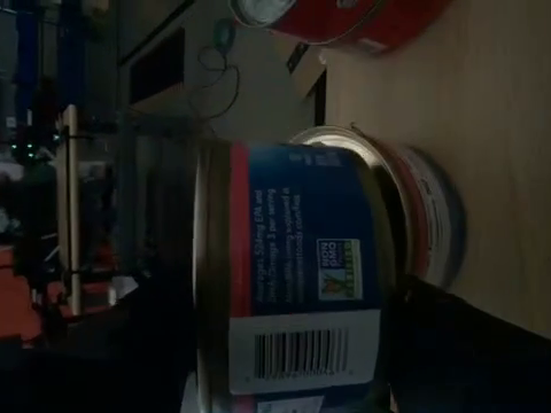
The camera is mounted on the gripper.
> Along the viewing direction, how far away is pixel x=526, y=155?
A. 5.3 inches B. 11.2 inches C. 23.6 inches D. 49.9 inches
A
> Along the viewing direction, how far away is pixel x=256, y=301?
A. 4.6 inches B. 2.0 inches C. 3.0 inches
C
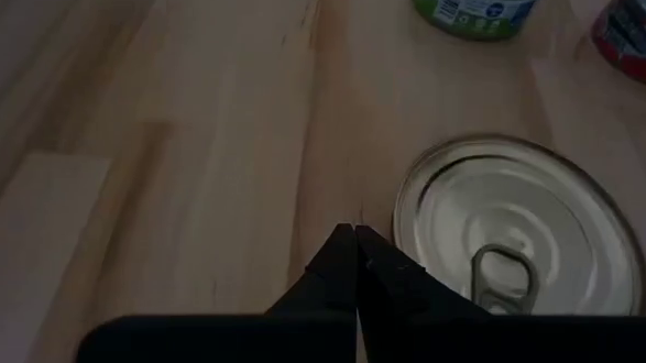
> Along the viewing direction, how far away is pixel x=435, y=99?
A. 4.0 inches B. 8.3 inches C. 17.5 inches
B
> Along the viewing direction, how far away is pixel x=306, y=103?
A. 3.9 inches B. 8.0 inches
B
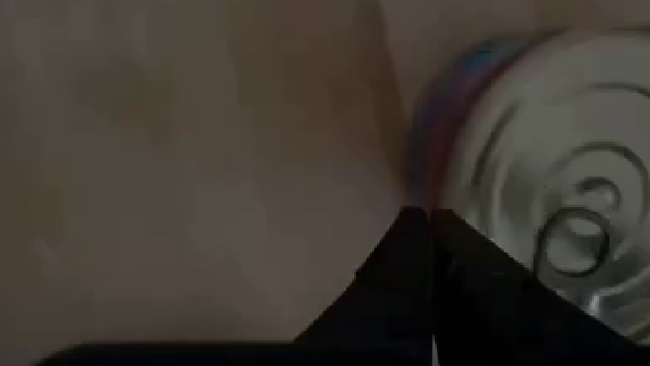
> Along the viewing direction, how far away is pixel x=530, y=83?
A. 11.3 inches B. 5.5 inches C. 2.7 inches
B
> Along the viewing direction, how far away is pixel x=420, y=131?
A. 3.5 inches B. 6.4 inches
B
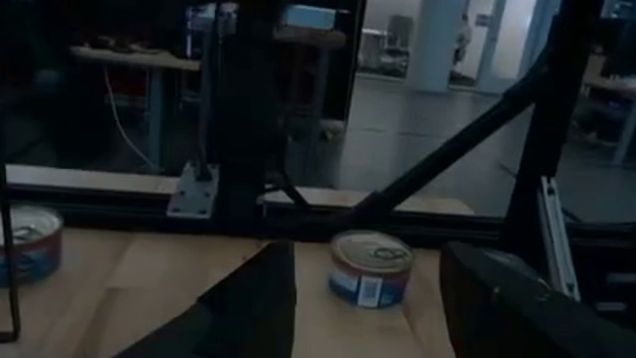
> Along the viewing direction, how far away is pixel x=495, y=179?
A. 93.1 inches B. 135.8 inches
B
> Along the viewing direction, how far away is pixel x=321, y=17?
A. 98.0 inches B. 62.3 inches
A
